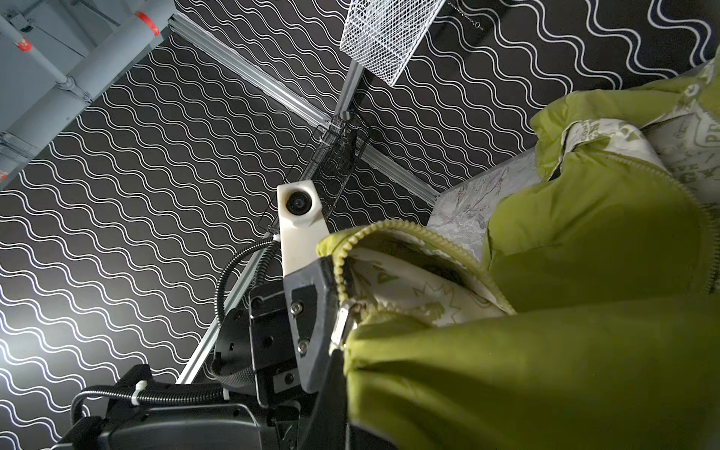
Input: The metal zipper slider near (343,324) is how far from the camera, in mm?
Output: 108 millimetres
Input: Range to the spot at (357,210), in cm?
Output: 80.0 centimetres
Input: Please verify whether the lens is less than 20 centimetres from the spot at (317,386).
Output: Yes
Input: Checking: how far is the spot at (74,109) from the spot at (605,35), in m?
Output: 2.718 metres
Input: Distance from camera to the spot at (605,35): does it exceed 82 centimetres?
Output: No
